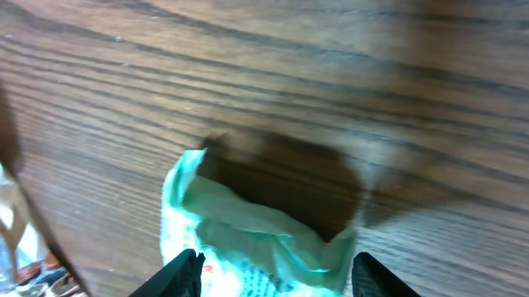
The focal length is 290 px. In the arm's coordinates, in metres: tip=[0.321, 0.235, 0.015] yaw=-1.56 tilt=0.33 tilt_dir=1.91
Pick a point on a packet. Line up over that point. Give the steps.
Packet: pixel (40, 289)
Spot straight below the gripper: (283, 265)
Gap right in the picture: about -0.179 m
Gap up in the picture: about -0.101 m
Picture right, in the arm's axes = (cos(yaw), sin(yaw)) = (cos(-1.56), sin(-1.56)) = (0.011, -1.000)
Picture up, in the arm's axes = (-sin(yaw), cos(yaw)) = (1.000, 0.011)
Move = gap right * picture right + gap up * picture up = -0.179 * (0.011, -1.000) + (-0.101) * (1.000, 0.011) = (-0.103, 0.178) m
Goal = tip + move = (0.321, 0.235) + (-0.103, 0.178) = (0.218, 0.413) m
Length of the move = sqrt((-0.103)^2 + 0.178^2) = 0.206 m
Lined up to begin with (within 0.02 m)? 0.206 >= 0.02, so no
